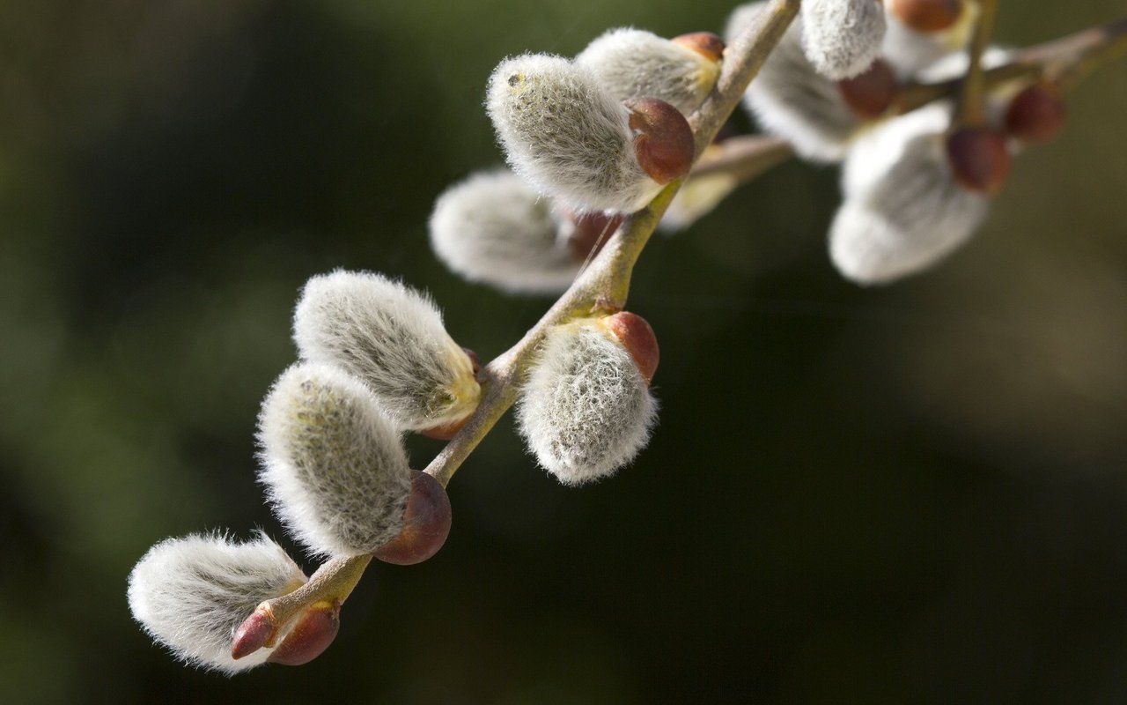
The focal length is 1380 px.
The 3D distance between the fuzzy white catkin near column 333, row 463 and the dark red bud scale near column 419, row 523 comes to 1 cm.
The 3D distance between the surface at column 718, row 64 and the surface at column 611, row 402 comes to 4 cm.
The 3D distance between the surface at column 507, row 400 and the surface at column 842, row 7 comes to 5 cm.
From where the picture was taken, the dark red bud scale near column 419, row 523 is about 11 cm away.
